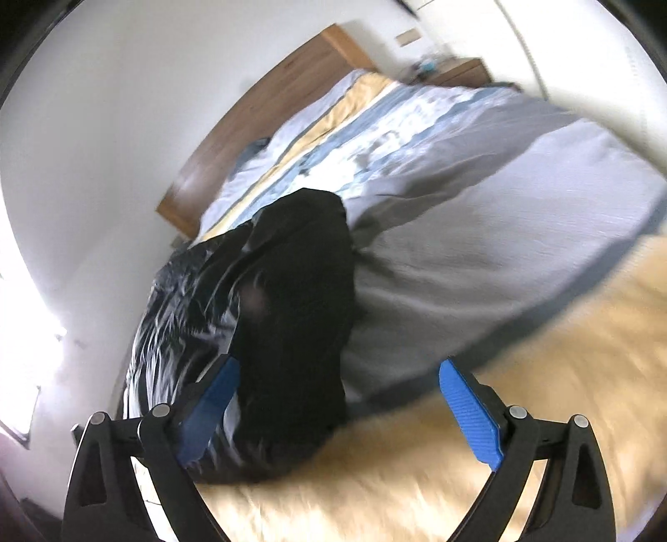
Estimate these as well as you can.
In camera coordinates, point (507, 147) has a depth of 250 mm.
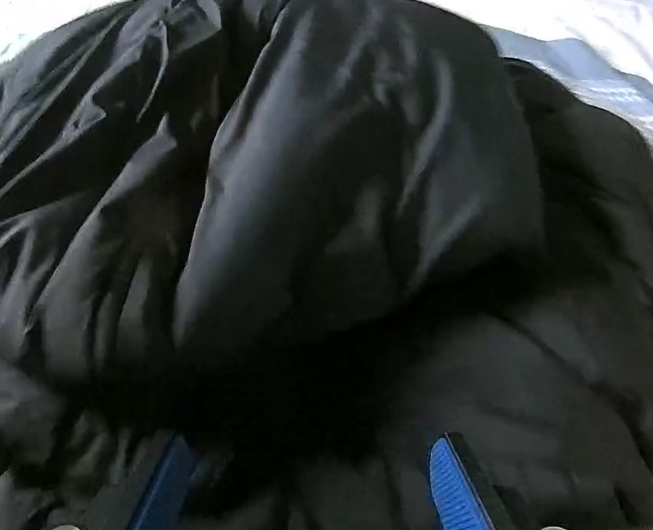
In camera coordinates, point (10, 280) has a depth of 154 mm.
